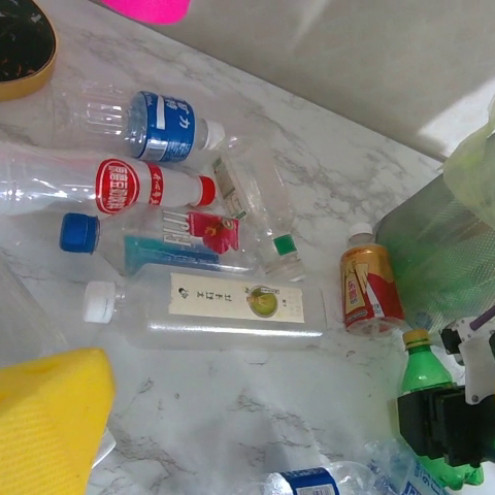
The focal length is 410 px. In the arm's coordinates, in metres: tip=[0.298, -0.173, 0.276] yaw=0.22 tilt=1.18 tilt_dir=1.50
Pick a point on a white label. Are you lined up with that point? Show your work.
White label: pixel (197, 296)
Going straight down, the gripper lands at: (85, 453)
Offset right in the image: about 0.041 m
Offset up in the image: about 0.110 m
Image right, in the arm's axes = (cos(yaw), sin(yaw)) = (cos(0.22), sin(0.22)) = (0.976, 0.218)
Image up, in the arm's axes = (-sin(yaw), cos(yaw)) = (-0.218, 0.976)
Move = offset right * image right + offset up * image up = 0.041 * (0.976, 0.218) + 0.110 * (-0.218, 0.976) = (0.016, 0.116) m
Target = tip + move = (0.298, -0.173) + (0.016, 0.116) = (0.314, -0.057) m
Length of the move = sqrt(0.016^2 + 0.116^2) = 0.117 m
Lined up (within 0.02 m)? 0.117 >= 0.02, so no
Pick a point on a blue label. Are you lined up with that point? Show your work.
Blue label: pixel (170, 116)
Going straight down, the gripper lands at: (85, 453)
Offset right in the image: about -0.016 m, after correcting for the viewing angle (in raw pixels, the point is right of the landing spot)
Offset up in the image: about 0.275 m
Image right, in the arm's axes = (cos(yaw), sin(yaw)) = (cos(0.22), sin(0.22)) = (0.976, 0.218)
Image up, in the arm's axes = (-sin(yaw), cos(yaw)) = (-0.218, 0.976)
Move = offset right * image right + offset up * image up = -0.016 * (0.976, 0.218) + 0.275 * (-0.218, 0.976) = (-0.076, 0.265) m
Target = tip + move = (0.298, -0.173) + (-0.076, 0.265) = (0.222, 0.092) m
Length of the move = sqrt((-0.076)^2 + 0.265^2) = 0.276 m
Lined up (within 0.02 m)? 0.276 >= 0.02, so no
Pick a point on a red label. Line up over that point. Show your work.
Red label: pixel (118, 180)
Going straight down, the gripper lands at: (85, 453)
Offset right in the image: about -0.039 m, after correcting for the viewing angle (in raw pixels, the point is right of the landing spot)
Offset up in the image: about 0.192 m
Image right, in the arm's axes = (cos(yaw), sin(yaw)) = (cos(0.22), sin(0.22)) = (0.976, 0.218)
Image up, in the arm's axes = (-sin(yaw), cos(yaw)) = (-0.218, 0.976)
Move = offset right * image right + offset up * image up = -0.039 * (0.976, 0.218) + 0.192 * (-0.218, 0.976) = (-0.080, 0.179) m
Target = tip + move = (0.298, -0.173) + (-0.080, 0.179) = (0.218, 0.006) m
Length of the move = sqrt((-0.080)^2 + 0.179^2) = 0.196 m
Lined up to begin with (within 0.02 m)? 0.196 >= 0.02, so no
